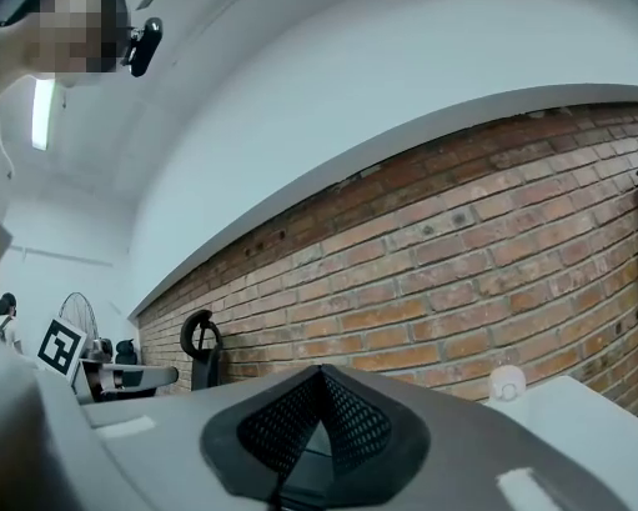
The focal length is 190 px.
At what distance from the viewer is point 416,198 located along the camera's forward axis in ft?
1.536

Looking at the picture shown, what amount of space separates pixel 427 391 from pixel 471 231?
468mm

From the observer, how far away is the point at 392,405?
0.057 metres

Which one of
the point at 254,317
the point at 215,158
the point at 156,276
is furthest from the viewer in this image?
the point at 156,276

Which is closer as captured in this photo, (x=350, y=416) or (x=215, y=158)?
(x=350, y=416)

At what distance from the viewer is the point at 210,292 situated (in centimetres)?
86.5

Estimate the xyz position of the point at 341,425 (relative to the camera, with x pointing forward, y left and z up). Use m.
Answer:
(0.075, -0.011, -0.087)

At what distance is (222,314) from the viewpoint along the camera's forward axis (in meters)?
0.783

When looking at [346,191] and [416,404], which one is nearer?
[416,404]

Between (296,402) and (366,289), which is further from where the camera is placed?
(366,289)

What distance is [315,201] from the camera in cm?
63.6

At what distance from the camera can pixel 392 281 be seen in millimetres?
457

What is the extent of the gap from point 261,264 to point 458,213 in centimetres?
66.0

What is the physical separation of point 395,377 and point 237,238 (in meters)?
0.740

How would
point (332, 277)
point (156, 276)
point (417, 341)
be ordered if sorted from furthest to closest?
1. point (156, 276)
2. point (332, 277)
3. point (417, 341)

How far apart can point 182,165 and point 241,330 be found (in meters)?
1.267

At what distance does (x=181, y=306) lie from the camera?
103.2cm

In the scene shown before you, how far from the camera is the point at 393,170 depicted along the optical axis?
515 mm

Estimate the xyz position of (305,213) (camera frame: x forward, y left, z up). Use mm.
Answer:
(648, 48, 147)

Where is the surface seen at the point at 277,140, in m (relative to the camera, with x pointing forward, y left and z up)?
(0.608, 0.143, 0.403)

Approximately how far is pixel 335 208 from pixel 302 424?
56.9 cm

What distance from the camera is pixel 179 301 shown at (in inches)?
41.79

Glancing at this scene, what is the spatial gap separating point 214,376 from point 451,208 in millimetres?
764
